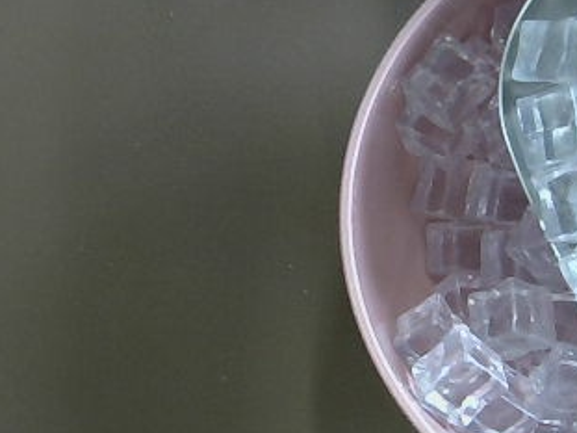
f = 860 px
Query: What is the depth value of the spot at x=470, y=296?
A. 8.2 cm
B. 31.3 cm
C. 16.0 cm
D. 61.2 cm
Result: B
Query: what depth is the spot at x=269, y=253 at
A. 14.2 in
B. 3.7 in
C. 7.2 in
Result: A
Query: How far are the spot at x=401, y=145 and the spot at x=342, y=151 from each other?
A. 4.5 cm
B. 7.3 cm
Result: A
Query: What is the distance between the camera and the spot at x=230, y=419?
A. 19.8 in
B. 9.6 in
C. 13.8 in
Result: C
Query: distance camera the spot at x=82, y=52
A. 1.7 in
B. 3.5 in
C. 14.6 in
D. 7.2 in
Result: C
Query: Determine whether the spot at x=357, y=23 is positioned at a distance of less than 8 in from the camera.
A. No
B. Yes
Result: A
